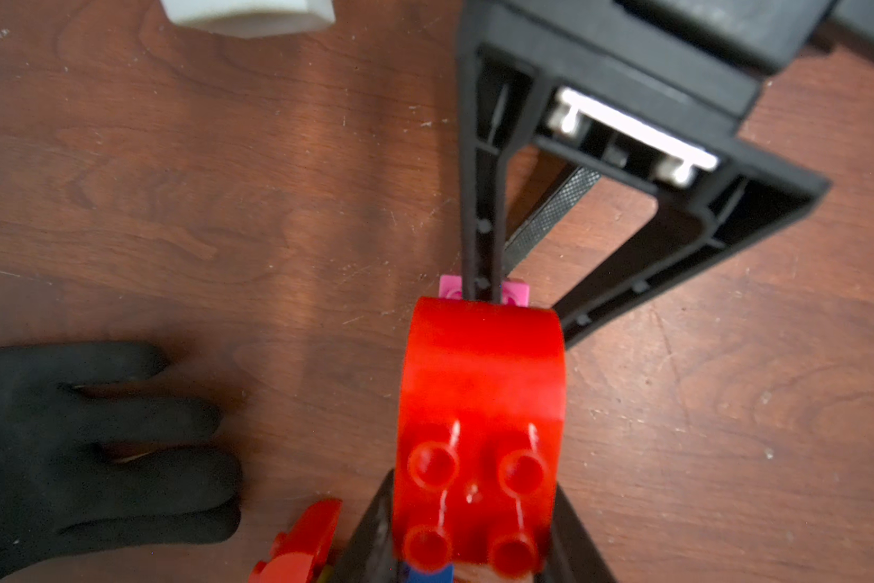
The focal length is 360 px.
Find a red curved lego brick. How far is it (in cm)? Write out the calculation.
Position in the image: (479, 431)
Edges: (398, 433), (561, 445)
Apparent size = √((561 − 398)² + (445 − 433)²) = 163 px
Real size ≈ 3.1 cm
Distance = focal length × real size / apparent size = 360 × 3.1 / 163 = 6.8 cm
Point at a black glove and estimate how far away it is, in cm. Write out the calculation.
Position in the image: (81, 442)
Edges: (96, 341), (108, 549)
Apparent size = √((108 − 96)² + (549 − 341)²) = 208 px
Real size ≈ 9.1 cm
Distance = focal length × real size / apparent size = 360 × 9.1 / 208 = 15.8 cm
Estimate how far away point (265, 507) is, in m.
0.18
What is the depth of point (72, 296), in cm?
17.6
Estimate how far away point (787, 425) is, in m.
0.16
